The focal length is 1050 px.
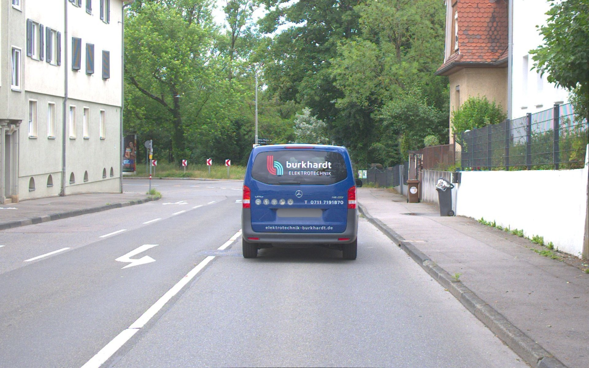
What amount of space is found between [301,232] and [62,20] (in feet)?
96.8

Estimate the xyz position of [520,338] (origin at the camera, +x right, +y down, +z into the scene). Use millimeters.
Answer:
(1995, 1375, 9214)

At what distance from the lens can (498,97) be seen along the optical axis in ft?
125

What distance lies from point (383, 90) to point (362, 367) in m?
43.3

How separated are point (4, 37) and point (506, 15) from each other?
58.4ft

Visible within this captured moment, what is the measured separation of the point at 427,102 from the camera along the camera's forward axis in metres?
45.8

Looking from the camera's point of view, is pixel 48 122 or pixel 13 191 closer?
pixel 13 191

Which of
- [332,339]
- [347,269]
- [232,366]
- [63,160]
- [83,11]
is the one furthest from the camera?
[83,11]

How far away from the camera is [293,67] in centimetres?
6549

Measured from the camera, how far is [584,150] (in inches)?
670

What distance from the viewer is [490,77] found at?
125ft

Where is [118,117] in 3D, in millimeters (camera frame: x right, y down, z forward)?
(-9160, -3273, 55291)

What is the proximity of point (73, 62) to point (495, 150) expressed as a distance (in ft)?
77.4

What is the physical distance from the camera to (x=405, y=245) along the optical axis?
20.4 metres

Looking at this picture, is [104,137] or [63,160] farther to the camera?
[104,137]

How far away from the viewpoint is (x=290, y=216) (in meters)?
15.7

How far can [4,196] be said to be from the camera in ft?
117

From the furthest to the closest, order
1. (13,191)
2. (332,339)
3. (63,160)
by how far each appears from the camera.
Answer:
(63,160)
(13,191)
(332,339)

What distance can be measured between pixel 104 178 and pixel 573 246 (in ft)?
122

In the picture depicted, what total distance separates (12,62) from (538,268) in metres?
25.2

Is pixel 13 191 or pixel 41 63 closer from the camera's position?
pixel 13 191

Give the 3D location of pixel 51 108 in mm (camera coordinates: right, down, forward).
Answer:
(-9540, -2812, 41642)

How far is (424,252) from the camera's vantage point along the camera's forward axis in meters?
17.7
